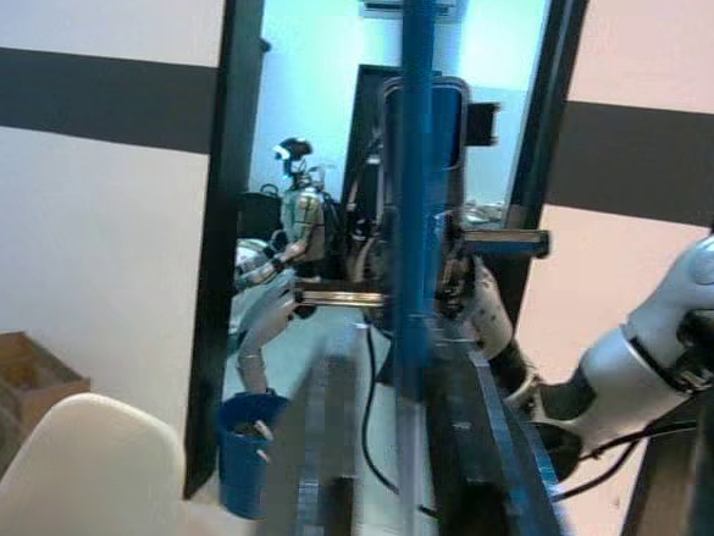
Input: Say how far pixel [515, 195] is from pixel [222, 116]. Report lengths in meters. Answer in a sentence.
Output: The vector from pixel [515, 195] to pixel [222, 116] has a length of 0.660 m.
Input: In terms of distance to the camera, which is greater: pixel [710, 283] or pixel [515, 195]? Answer in a sentence.
Output: Comparing pixel [515, 195] and pixel [710, 283], the more distant object is pixel [515, 195].
Input: Find the distance between pixel [33, 397] and the camera. Report lengths in meters. Answer in a sentence.
Output: Pixel [33, 397] lies at roughly 0.987 m from the camera.
Input: whats closer to the camera pixel [208, 54] or pixel [492, 458]
Answer in a sentence.
Output: Looking at pixel [208, 54] and pixel [492, 458], what sits nearer the lens is pixel [492, 458].
Input: pixel [349, 371] or pixel [222, 116] nearer to camera
Answer in a sentence.
Output: Of pixel [349, 371] and pixel [222, 116], the shallower in depth is pixel [349, 371].
